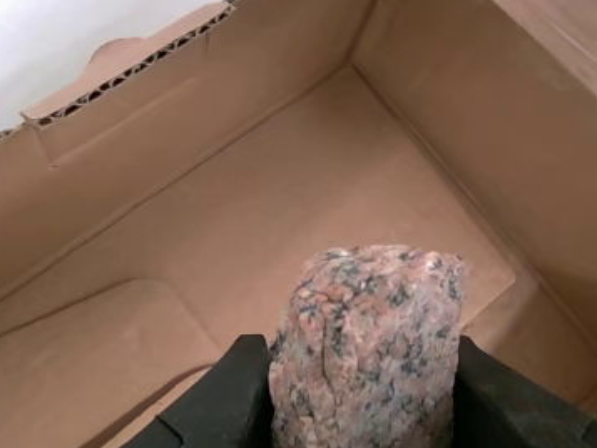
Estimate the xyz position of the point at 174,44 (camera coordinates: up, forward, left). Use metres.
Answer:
(0.048, 0.179, 0.033)

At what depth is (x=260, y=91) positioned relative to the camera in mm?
266

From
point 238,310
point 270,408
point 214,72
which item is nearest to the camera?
point 270,408

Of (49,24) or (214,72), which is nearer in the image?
(214,72)

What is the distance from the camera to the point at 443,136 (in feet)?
0.96

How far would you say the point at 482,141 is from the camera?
0.894 feet

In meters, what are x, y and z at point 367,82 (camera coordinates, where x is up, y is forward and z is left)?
(0.066, 0.312, -0.032)

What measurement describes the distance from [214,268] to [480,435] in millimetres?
202

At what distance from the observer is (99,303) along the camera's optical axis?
0.26m

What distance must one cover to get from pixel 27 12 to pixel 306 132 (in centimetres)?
13.7

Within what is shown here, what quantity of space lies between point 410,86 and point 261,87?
0.07 m

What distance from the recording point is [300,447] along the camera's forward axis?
0.08 metres

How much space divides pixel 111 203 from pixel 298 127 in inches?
3.58

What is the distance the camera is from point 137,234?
10.69 inches

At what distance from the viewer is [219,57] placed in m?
0.22

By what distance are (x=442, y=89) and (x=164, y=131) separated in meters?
0.12

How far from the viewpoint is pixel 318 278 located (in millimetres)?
90

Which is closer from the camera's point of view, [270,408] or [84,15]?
[270,408]

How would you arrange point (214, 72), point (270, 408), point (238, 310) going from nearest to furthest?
point (270, 408) < point (214, 72) < point (238, 310)

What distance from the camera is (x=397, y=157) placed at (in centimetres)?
30.3

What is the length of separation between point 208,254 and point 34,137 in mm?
107

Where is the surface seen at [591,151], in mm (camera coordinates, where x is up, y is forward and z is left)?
(25, 227, -100)

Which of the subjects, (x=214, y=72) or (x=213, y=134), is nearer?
(x=214, y=72)
